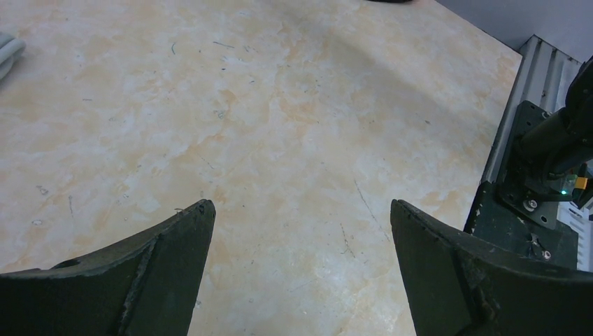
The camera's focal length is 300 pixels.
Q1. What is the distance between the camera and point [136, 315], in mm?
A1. approx. 80 millimeters

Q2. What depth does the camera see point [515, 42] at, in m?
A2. approx. 0.580 meters

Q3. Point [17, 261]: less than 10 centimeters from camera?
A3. no

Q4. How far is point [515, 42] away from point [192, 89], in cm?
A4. approx. 61.5 centimeters

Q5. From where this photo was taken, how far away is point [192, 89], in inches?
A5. approx. 12.1 inches

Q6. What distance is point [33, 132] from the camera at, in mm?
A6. approx. 247 millimeters

